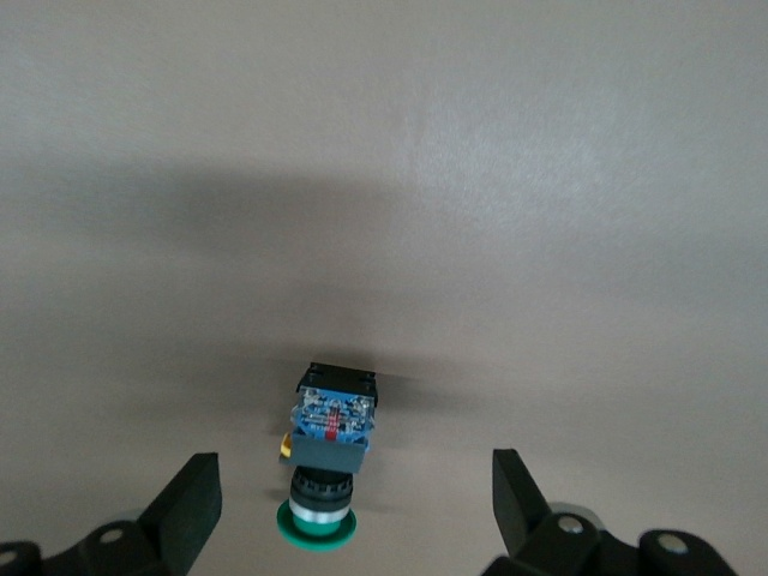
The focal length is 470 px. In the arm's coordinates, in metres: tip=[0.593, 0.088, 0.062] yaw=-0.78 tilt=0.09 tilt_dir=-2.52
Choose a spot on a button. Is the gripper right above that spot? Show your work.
Button: pixel (328, 450)
Spot straight below the gripper: (362, 413)
Error right in the picture ~ -0.014 m
Error up in the picture ~ -0.015 m
Picture right, in the arm's axes = (cos(yaw), sin(yaw)) = (cos(-0.78), sin(-0.78)) = (0.711, -0.703)
Picture up, in the arm's axes = (-sin(yaw), cos(yaw)) = (0.703, 0.711)
Move = error right * picture right + error up * picture up = -0.014 * (0.711, -0.703) + (-0.015) * (0.703, 0.711) = (-0.020, -0.001) m
New position = tip + move = (0.593, 0.088) + (-0.020, -0.001) = (0.573, 0.087) m
Length of the move = sqrt((-0.020)**2 + (-0.001)**2) = 0.02002 m
Lined up (within 0.02 m)? 0.02002 >= 0.02, so no
